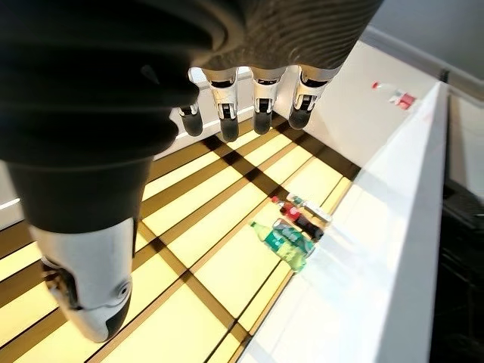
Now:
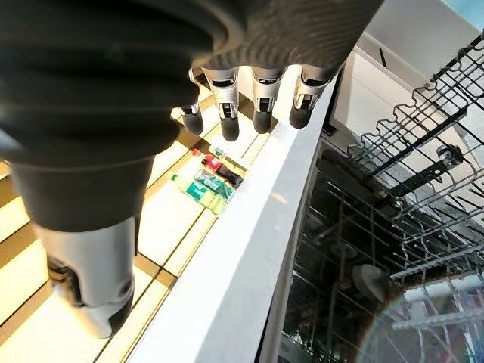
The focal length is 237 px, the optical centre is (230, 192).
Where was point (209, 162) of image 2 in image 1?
[287, 211]
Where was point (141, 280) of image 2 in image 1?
[216, 331]
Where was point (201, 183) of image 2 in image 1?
[279, 233]
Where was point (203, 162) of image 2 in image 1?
[282, 210]
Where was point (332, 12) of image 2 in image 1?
on the gripper
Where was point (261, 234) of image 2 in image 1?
[393, 342]
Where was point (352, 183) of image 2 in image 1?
[480, 259]
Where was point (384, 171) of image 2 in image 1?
out of view
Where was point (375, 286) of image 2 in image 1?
out of view
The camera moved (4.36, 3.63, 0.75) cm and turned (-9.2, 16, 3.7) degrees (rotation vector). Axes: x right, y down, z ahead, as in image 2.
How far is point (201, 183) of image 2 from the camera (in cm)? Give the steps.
In image 1: (279, 233)
Lens distortion: small
Corrected for the turn = (279, 233) rotated by (9.2, -16, -3.7) degrees = (213, 193)
Parallax in x = 213 - 201 = 12 px
Pixels from centre = 213 - 230 = -17 px
Depth = (focal length · move right - pixels from centre · move ahead) / parallax = (237 · 4.36 - (-17) · 0.75) / 12 = (1033.32 - (-12.75)) / 12 = 1046.07 / 12 = 87.2 cm
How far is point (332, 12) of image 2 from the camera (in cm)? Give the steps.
In image 1: it moves with the camera, so can't triangulate
Depth ≈ 6.9 cm
